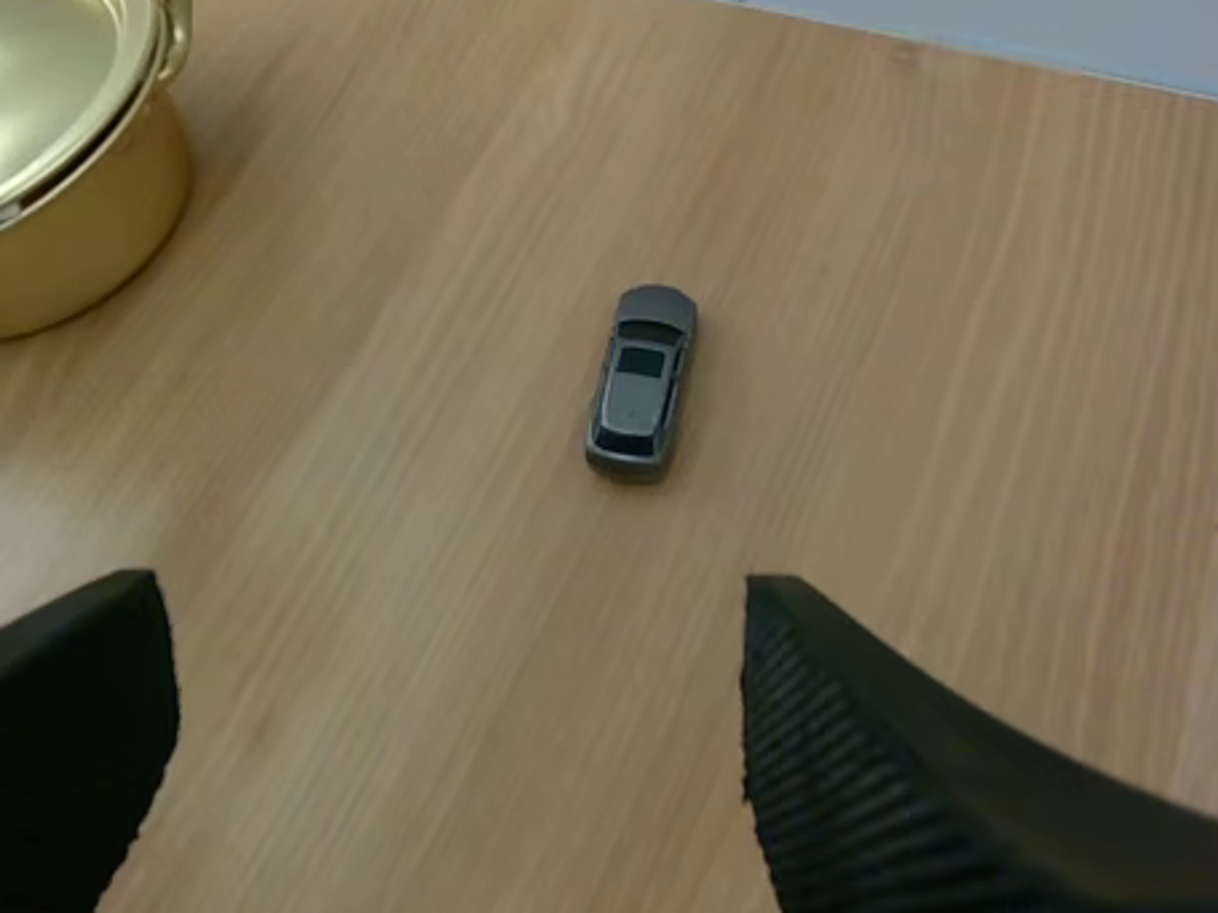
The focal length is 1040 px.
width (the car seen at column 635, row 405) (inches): 0.9
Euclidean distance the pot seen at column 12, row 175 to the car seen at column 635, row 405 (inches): 8.3
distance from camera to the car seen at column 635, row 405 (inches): 12.3
